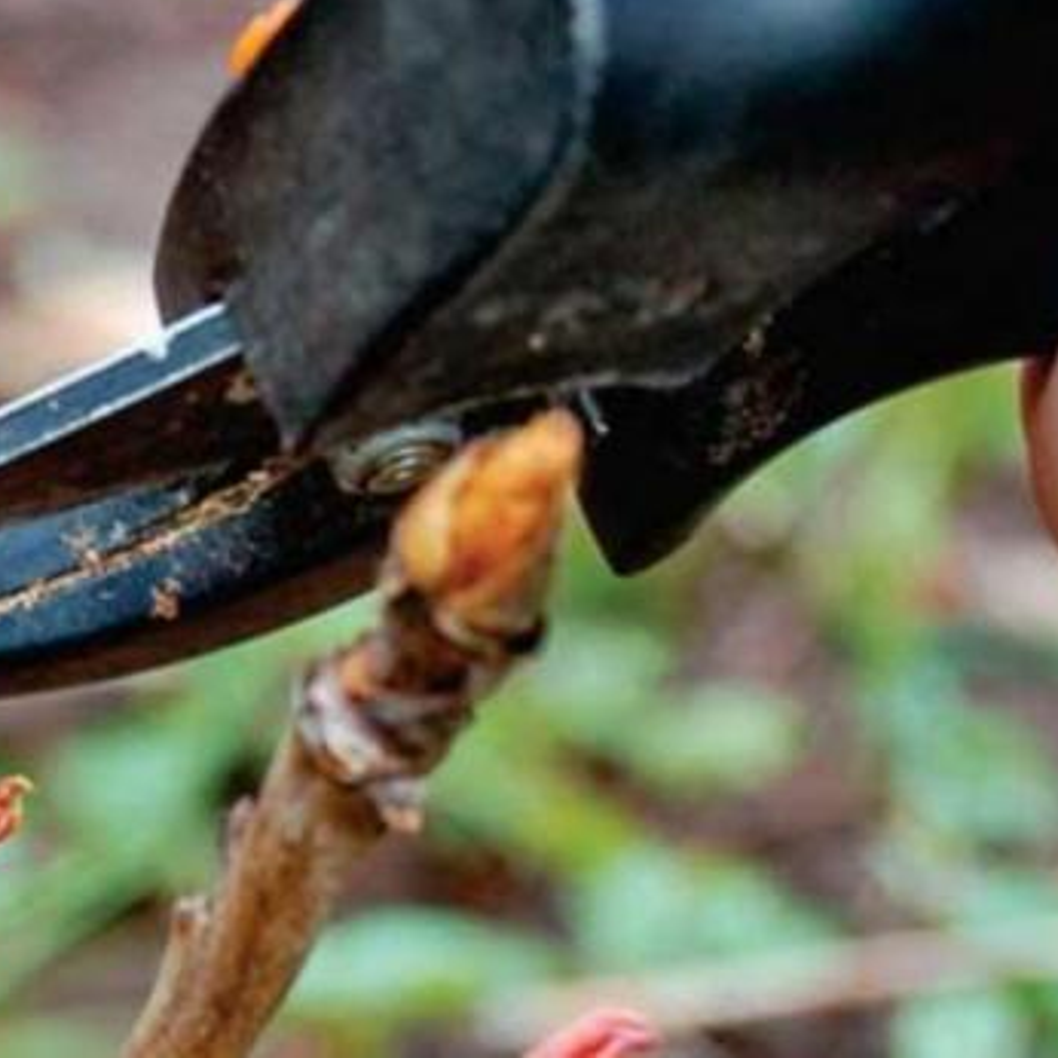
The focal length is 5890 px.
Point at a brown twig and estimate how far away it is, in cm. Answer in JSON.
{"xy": [365, 738], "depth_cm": 35.5}
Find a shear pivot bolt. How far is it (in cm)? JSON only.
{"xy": [395, 457], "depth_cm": 40.9}
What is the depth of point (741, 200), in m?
0.39
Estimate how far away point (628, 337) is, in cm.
38.9
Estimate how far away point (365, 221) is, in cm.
37.9
